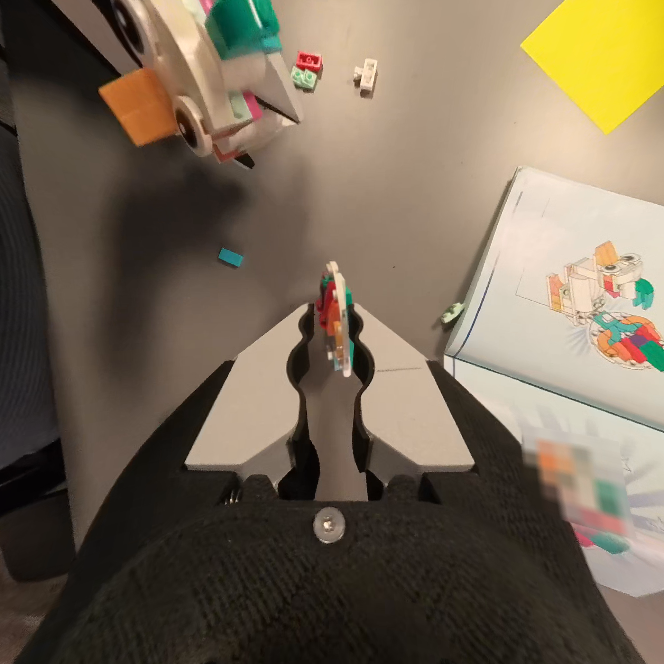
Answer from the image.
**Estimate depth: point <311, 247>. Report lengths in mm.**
It's roughly 195 mm from the lens.

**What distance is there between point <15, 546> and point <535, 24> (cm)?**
Close to 68 cm.

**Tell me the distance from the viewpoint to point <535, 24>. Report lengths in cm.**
Roughly 17 cm.

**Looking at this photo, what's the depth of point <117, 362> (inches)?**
9 in from the camera.

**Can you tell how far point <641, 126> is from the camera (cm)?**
Close to 17 cm.

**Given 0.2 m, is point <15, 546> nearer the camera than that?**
No.

